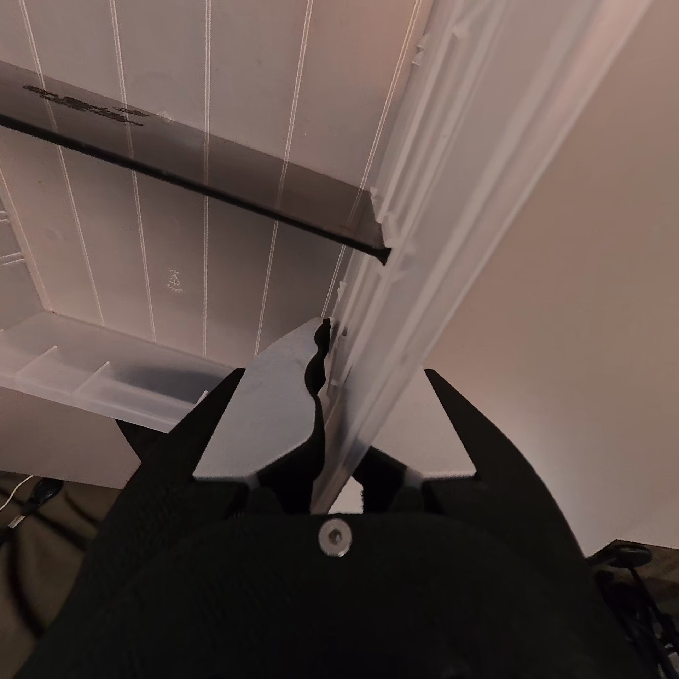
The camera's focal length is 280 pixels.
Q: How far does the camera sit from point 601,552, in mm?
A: 1558 mm.
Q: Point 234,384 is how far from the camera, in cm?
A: 9.0 cm.
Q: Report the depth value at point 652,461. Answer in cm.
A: 20.1 cm.
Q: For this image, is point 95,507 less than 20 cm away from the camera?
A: No.
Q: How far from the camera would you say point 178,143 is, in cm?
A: 11.7 cm.
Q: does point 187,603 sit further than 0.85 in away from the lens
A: Yes.
